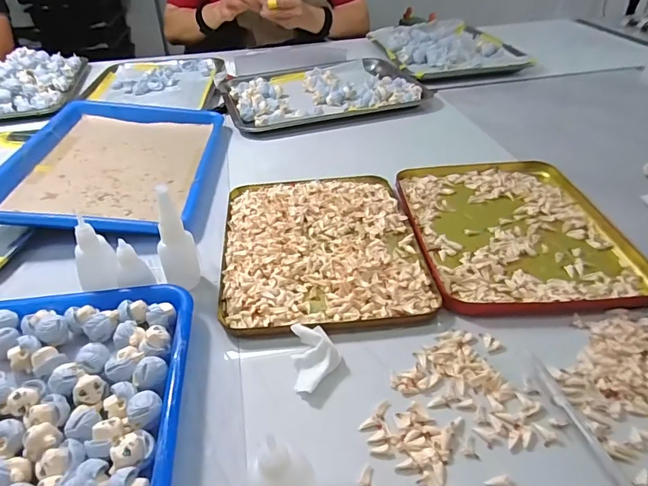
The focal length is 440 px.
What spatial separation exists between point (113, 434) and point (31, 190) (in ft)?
1.29

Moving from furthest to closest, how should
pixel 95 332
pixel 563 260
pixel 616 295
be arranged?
pixel 563 260 > pixel 616 295 > pixel 95 332

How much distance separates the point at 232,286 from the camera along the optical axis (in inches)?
16.33

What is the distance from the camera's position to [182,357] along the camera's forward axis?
13.09 inches

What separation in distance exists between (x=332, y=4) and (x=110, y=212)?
0.93 m

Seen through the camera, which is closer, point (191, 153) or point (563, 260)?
point (563, 260)

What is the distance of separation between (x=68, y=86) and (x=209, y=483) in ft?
2.85

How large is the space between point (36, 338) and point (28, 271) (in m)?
0.15

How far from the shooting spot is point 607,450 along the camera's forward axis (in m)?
0.30

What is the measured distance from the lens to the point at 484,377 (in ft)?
1.14

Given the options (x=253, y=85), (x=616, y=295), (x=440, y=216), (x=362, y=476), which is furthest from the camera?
(x=253, y=85)

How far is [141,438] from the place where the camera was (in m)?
0.28

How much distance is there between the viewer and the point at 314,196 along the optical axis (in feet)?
1.74

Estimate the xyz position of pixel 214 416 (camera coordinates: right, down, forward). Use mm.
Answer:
(-83, 130, 327)

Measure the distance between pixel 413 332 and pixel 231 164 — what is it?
39.6cm

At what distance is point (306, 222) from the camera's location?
511 mm

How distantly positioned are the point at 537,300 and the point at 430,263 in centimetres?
9.7

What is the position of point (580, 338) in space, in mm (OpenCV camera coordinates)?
(208, 78, 374)

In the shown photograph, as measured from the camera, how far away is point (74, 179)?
564mm

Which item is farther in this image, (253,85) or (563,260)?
(253,85)

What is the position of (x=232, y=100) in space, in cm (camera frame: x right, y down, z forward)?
(-16.7, -25.7, 79.3)

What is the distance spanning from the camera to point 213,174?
60.1 centimetres

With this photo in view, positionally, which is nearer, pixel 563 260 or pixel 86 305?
pixel 86 305
